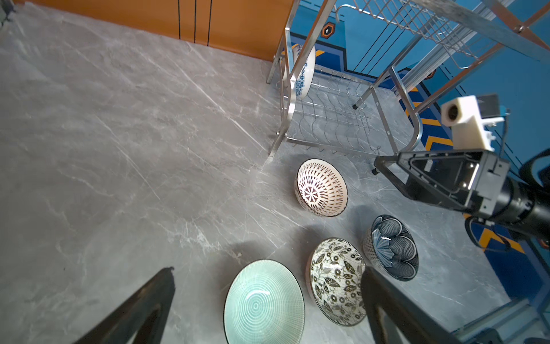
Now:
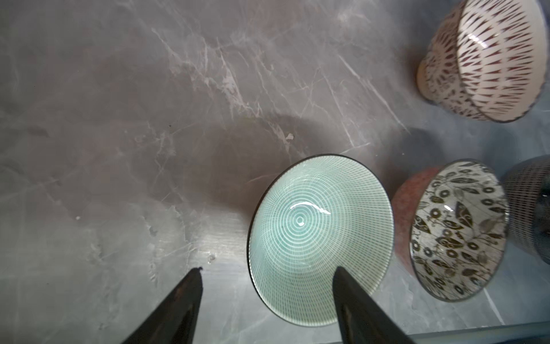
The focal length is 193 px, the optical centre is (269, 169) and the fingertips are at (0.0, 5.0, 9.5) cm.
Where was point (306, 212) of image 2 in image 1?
[258, 299]
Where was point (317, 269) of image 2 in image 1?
[272, 335]
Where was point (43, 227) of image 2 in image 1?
out of view
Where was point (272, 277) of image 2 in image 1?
out of view
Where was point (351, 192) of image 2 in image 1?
[277, 276]
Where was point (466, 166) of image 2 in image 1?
[331, 241]
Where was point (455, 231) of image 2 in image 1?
[350, 280]
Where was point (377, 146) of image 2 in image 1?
[291, 243]
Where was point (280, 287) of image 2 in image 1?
out of view
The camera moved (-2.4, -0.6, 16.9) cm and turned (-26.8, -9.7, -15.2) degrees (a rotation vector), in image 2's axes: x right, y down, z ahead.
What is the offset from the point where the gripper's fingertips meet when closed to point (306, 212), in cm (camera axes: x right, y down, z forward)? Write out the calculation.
In image 1: (258, 299)
Lens distortion: small, but non-square pixels can throw off triangulation
Estimated depth: about 18.1 cm
Right of the camera: about 3.5 cm
Down from the camera: about 3.8 cm
Offset = (right, down, depth) - fingertips = (3.5, 3.8, 18.1) - (0.0, 5.0, 9.5) = (3.5, -1.2, 8.6) cm
Is that point where the fingertips would close? no
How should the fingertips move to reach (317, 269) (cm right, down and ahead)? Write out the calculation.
In image 1: (272, 335)
Lens distortion: small, but non-square pixels can throw off triangulation
Estimated depth: about 17.4 cm
Right of the camera: about 4.4 cm
Down from the camera: about 8.5 cm
Offset = (right, down, depth) - fingertips = (4.4, 8.5, 17.4) - (0.0, 5.0, 9.5) = (4.4, 3.5, 7.9) cm
Is that point where the fingertips would close? no
